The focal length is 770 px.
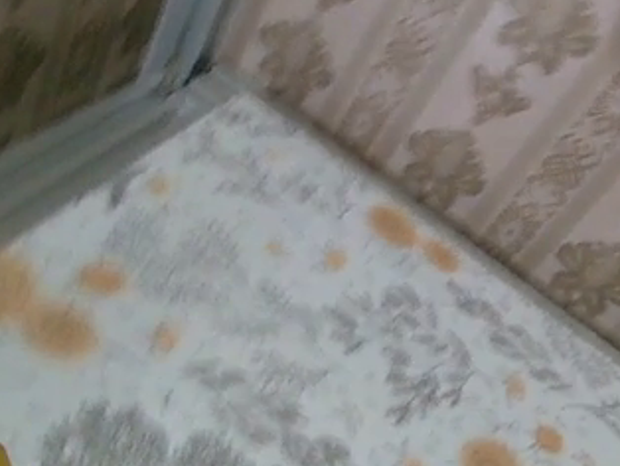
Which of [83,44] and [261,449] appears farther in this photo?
[83,44]

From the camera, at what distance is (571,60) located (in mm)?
496

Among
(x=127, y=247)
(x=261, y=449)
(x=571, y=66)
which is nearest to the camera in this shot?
(x=261, y=449)

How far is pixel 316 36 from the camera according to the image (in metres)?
0.57

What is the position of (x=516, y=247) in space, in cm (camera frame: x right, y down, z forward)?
(16.0, 1.1, 58.4)

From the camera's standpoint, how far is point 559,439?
0.47 m

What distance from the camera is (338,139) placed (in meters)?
0.61

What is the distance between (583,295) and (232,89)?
12.23 inches

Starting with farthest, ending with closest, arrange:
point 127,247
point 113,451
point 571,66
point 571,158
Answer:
point 571,158
point 571,66
point 127,247
point 113,451

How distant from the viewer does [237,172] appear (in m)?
0.51

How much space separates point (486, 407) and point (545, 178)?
0.18m

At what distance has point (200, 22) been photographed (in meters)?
0.58

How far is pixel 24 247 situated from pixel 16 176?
2.56 inches

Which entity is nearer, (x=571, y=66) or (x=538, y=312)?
(x=571, y=66)

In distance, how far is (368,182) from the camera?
1.852ft

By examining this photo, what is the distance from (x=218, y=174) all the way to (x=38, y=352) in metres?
0.17

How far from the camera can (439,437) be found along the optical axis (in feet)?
1.41

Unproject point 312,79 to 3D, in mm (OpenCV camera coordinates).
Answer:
(3, -119, 593)

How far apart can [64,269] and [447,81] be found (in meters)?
0.29

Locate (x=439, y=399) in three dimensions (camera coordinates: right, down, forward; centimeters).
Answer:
(7.6, 9.7, 44.9)

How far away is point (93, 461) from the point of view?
13.59 inches

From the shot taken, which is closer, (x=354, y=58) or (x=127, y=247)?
(x=127, y=247)

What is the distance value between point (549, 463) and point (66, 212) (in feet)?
1.02
